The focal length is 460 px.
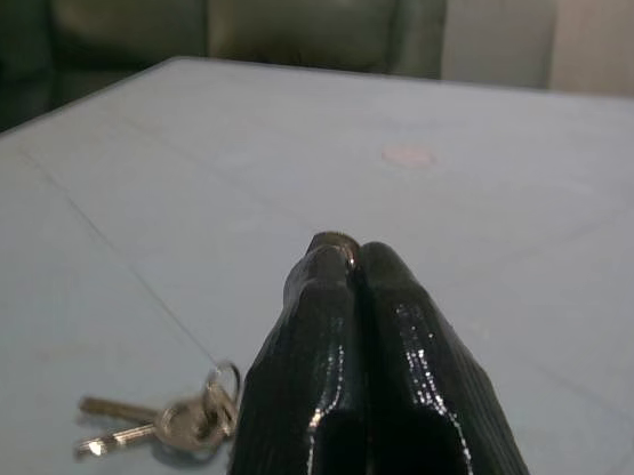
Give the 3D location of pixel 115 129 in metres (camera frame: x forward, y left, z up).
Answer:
(0.469, 0.205, 0.110)

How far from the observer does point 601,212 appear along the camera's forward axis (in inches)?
14.18

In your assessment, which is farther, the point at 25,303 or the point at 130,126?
the point at 130,126

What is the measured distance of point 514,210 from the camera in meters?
0.355

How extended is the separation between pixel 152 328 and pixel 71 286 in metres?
0.059

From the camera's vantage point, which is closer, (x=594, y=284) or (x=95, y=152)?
(x=594, y=284)

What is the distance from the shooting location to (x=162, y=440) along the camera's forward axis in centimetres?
16.4

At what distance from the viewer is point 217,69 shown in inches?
31.34

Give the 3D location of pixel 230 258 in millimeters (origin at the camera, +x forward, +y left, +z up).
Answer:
(270, 51, -12)

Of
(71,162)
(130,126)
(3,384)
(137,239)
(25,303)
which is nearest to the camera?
(3,384)

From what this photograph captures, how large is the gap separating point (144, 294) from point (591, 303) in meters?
0.237

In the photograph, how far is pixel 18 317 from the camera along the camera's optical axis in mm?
216

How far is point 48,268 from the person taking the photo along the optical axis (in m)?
0.251

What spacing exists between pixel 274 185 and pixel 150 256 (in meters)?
0.130

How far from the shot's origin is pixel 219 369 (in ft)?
0.639

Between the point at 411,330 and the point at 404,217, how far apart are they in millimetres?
273

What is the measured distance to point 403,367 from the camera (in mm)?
62

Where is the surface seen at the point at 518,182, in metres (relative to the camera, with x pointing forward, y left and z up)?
(0.408, -0.175, 0.048)

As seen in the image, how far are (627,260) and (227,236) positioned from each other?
0.252 metres

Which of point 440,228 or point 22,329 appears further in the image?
point 440,228

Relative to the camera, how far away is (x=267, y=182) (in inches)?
14.70

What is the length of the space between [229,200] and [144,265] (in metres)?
0.098

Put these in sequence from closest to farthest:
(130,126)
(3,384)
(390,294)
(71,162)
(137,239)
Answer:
(390,294) < (3,384) < (137,239) < (71,162) < (130,126)
